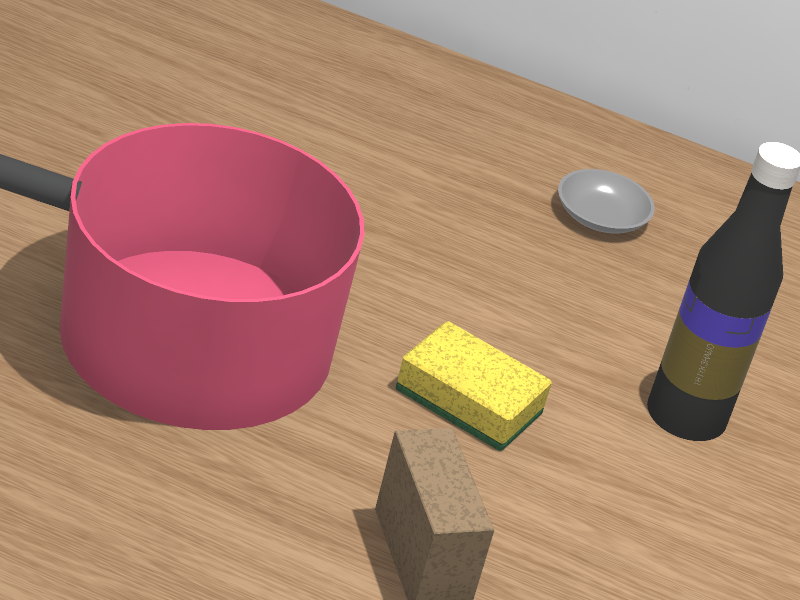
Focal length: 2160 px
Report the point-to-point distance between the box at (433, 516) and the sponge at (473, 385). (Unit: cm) About 19cm
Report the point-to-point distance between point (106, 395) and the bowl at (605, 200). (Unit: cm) About 49cm
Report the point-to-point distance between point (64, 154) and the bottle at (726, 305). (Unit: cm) About 54cm
